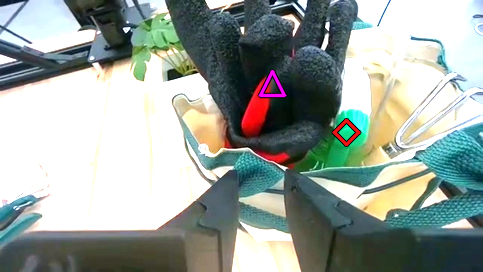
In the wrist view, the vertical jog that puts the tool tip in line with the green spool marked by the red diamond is 1.6 centimetres up.
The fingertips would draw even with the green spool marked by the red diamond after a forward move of 1.7 centimetres.
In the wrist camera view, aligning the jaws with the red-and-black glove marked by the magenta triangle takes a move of 0.7 centimetres right and 3.7 centimetres up.
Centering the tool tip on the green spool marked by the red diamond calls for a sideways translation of 4.2 centimetres right.
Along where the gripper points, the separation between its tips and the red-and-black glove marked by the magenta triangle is 3.5 centimetres.
